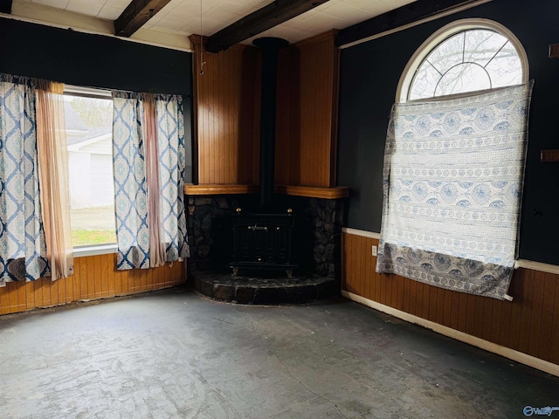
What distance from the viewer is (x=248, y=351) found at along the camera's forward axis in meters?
3.35

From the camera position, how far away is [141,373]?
2.98 metres

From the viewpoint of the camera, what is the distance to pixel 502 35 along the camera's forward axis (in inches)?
130

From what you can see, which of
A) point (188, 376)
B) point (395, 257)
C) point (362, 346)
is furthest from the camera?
point (395, 257)

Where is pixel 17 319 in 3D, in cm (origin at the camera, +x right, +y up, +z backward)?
(-246, -103, -393)

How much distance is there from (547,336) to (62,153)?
4521 mm

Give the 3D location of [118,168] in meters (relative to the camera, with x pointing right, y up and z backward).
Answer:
(-1.73, 0.45, -4.52)

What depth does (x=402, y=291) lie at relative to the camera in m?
4.14

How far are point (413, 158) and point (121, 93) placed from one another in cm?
308

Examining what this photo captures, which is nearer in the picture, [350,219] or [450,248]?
[450,248]

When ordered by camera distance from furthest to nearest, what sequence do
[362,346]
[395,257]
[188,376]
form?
[395,257], [362,346], [188,376]

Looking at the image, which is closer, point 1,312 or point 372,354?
point 372,354

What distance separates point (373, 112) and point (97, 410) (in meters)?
3.55

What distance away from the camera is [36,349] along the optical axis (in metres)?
3.31

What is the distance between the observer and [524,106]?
314cm

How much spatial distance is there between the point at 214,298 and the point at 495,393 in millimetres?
2780

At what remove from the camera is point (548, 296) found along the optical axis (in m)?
3.08

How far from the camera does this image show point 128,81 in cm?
453

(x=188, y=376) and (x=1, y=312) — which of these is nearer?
(x=188, y=376)

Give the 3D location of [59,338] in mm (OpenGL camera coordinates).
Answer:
(-1850, -1085, -3535)

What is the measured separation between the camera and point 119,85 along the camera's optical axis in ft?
14.7

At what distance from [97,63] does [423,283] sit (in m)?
3.92

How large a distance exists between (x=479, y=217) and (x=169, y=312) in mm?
3007
